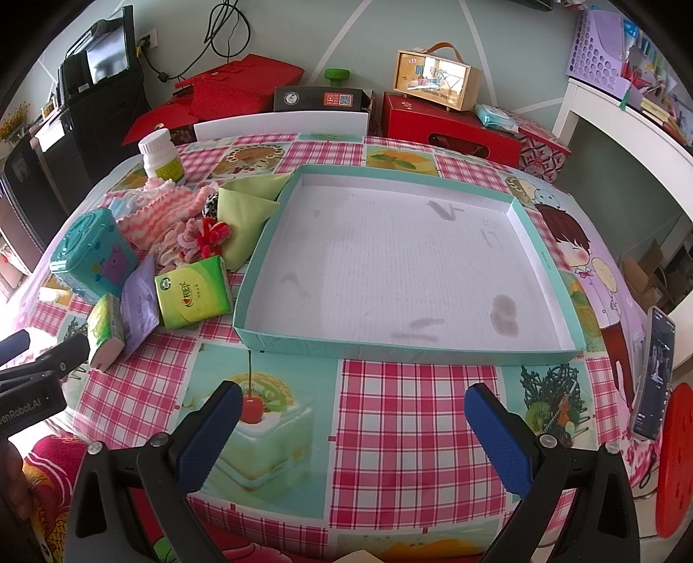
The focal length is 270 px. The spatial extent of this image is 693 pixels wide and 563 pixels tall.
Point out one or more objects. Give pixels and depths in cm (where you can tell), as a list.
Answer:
- small wooden case (435, 78)
- teal-rimmed shallow box (541, 260): 24.2 cm
- phone (654, 372)

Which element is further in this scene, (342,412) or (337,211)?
(337,211)

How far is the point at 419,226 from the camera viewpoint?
27.8cm

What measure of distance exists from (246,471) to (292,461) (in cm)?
3.2

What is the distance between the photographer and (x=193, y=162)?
370 mm

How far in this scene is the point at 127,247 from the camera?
0.213 m

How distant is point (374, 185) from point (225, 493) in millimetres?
346

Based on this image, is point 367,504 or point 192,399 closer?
point 367,504

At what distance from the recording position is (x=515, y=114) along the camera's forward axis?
20.98 inches

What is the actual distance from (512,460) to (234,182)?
300mm

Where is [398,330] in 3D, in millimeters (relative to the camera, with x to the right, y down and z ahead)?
(37, 19, 204)

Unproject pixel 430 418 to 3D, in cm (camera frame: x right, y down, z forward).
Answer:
(5.5, 7.8, 16.7)

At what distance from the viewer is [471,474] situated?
142 millimetres

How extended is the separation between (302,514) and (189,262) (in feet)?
0.750

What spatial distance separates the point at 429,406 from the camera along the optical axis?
17.3cm

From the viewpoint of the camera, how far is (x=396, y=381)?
18.3 centimetres

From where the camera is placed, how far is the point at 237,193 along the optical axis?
0.686 feet
